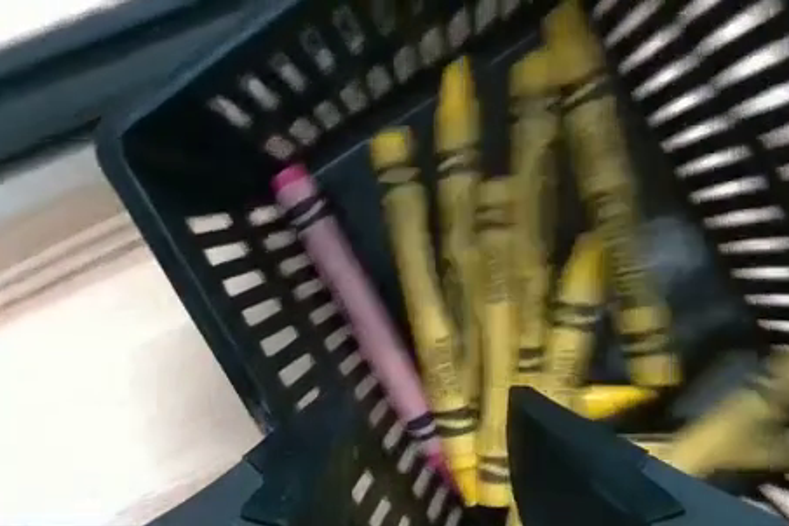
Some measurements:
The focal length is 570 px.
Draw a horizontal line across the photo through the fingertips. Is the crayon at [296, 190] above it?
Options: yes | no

yes

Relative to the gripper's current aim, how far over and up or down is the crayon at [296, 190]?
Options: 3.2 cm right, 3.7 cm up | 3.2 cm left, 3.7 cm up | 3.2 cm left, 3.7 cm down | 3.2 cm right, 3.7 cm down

3.2 cm left, 3.7 cm up

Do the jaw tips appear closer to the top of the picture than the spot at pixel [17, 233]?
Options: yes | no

no

